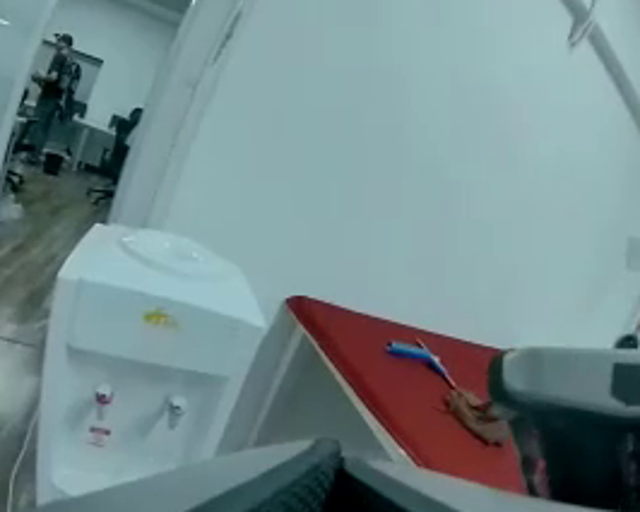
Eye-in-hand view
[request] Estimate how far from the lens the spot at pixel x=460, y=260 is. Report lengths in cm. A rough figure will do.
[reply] about 124 cm
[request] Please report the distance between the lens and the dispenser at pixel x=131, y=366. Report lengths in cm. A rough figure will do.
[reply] about 48 cm
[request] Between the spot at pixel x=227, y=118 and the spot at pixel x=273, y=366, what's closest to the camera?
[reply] the spot at pixel x=227, y=118
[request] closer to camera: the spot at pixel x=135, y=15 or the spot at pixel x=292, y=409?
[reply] the spot at pixel x=292, y=409
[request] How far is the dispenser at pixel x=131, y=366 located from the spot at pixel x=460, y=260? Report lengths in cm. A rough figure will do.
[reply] about 109 cm
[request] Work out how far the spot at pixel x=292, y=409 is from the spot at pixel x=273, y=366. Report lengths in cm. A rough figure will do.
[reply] about 16 cm
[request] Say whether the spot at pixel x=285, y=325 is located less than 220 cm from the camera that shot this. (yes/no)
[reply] yes
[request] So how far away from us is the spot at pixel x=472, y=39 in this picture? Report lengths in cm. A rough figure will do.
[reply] about 100 cm
